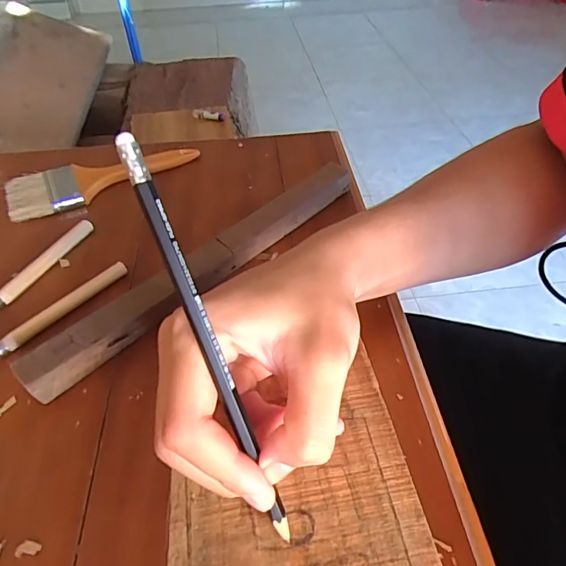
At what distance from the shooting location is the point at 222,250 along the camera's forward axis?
36.4 cm

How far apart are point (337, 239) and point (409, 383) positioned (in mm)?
118

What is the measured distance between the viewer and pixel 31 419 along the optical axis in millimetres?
288

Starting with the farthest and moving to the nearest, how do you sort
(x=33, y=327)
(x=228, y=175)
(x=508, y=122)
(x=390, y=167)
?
(x=508, y=122) → (x=390, y=167) → (x=228, y=175) → (x=33, y=327)

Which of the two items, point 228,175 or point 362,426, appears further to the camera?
point 228,175

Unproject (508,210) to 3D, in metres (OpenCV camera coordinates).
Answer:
(0.150, -0.048, 0.308)

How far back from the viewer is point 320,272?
0.224 meters

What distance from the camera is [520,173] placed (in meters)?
0.307

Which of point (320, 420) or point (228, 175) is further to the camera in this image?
point (228, 175)

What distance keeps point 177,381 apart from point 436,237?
182 mm

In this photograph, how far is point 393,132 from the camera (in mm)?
1861

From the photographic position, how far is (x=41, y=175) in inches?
18.41

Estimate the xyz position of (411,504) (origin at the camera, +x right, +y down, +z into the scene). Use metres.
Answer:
(0.059, 0.101, 0.210)

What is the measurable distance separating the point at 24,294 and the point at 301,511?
10.87 inches

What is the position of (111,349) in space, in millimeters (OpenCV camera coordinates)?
(-116, 45, 314)

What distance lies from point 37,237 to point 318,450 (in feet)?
1.177

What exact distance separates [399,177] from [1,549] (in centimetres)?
165.2

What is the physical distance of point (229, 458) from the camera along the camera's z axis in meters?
0.177

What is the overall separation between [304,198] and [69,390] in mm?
239

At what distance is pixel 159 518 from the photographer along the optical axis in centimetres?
24.3

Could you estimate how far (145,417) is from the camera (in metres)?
0.287

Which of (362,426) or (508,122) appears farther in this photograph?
(508,122)

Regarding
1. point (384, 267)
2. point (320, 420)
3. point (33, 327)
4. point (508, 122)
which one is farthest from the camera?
point (508, 122)
